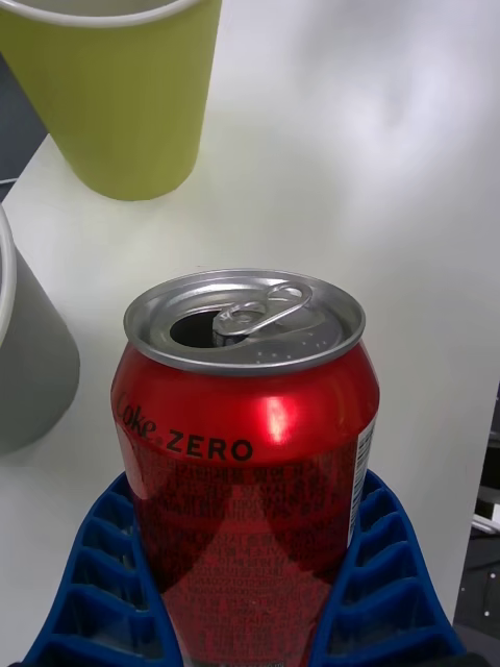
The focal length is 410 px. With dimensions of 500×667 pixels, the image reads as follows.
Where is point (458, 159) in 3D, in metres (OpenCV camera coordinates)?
(0.295, -0.246, 0.569)

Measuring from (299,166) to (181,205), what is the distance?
164 millimetres

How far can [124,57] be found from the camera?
0.28 m

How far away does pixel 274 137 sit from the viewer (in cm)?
53.4

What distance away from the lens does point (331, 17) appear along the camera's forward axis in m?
0.61

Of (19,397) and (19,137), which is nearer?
(19,397)

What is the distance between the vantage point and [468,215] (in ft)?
1.79

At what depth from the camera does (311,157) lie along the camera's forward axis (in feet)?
1.75

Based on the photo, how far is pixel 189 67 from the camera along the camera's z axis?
0.33m

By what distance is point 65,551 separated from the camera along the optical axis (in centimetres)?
37.2

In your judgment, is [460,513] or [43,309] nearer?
[43,309]

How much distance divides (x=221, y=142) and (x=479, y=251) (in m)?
0.36

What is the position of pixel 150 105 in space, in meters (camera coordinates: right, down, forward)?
(-0.082, -0.192, 0.339)

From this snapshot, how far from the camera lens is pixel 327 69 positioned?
0.58 m

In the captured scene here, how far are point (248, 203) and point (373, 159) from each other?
190 millimetres

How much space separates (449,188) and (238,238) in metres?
0.31

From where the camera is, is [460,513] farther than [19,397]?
Yes
